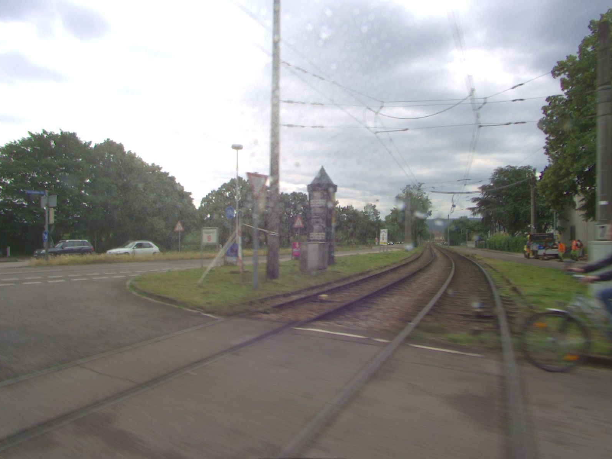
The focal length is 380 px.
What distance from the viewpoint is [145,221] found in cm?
4911

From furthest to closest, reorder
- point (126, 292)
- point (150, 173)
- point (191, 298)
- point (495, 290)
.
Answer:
point (150, 173) → point (495, 290) → point (126, 292) → point (191, 298)

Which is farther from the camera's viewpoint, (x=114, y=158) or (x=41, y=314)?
(x=114, y=158)

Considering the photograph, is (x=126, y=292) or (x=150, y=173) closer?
(x=126, y=292)

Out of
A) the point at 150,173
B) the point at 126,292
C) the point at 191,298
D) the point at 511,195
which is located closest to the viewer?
the point at 191,298

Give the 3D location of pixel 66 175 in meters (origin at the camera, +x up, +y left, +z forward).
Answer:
(5.93, 27.51, 42.86)

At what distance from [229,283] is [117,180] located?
41.9 metres

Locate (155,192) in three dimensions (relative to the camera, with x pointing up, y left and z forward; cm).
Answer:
(553, 2351, 5865)

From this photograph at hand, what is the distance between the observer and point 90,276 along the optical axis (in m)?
13.8

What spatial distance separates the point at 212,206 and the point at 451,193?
132ft

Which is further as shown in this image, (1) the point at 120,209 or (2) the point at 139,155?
(2) the point at 139,155

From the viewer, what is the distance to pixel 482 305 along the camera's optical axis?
10067 mm

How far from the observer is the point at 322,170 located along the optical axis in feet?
69.6

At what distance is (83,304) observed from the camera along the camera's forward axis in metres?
8.22

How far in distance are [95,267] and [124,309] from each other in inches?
521

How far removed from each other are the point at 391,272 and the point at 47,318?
1682cm

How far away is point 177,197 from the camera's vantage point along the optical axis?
5265 cm

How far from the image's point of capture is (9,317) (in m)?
6.80

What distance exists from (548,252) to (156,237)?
51538 millimetres

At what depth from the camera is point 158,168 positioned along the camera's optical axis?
53.5 m

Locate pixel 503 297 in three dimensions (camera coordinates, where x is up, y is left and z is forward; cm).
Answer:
(-197, -598, 1140)

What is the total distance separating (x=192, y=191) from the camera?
55.9 meters

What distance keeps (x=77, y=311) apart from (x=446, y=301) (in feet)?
29.9
